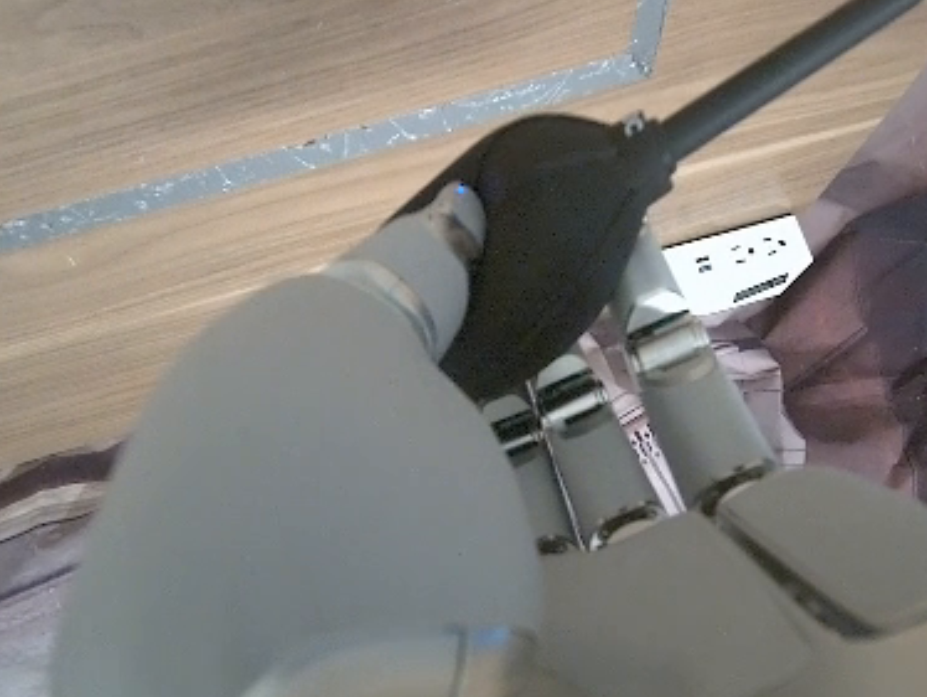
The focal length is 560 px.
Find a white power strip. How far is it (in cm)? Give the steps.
Position in the image: (734, 266)
Edge pixels: (732, 232), (750, 301)
Span in pixels = sqrt((750 - 732)^2 + (301 - 232)^2) = 71 px
Actual span: about 6.5 cm
Depth = focal length * actual span / span in pixels = 560 * 6.5 / 71 = 51.3 cm
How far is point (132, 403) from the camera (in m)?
0.48
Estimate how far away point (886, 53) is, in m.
0.34
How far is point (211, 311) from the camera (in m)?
0.39
